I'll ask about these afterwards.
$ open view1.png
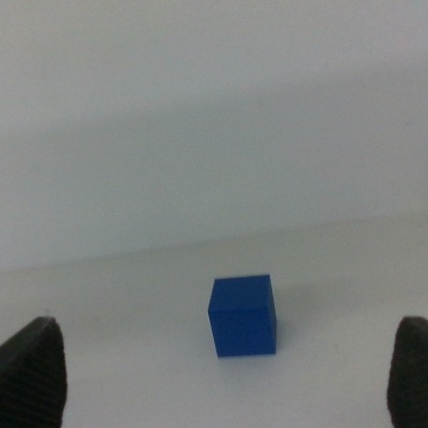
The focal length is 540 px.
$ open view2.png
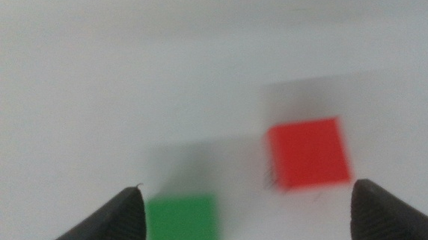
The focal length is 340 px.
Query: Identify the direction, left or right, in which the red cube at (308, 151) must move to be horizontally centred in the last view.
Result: Left.
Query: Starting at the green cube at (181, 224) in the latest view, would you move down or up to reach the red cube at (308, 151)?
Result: Up.
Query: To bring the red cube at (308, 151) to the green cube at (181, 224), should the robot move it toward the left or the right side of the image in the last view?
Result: Left.
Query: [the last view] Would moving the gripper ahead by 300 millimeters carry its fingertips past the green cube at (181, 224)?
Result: Yes.
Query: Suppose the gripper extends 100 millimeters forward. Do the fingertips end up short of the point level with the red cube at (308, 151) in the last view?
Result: Yes.
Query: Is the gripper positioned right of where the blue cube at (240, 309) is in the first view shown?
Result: No.
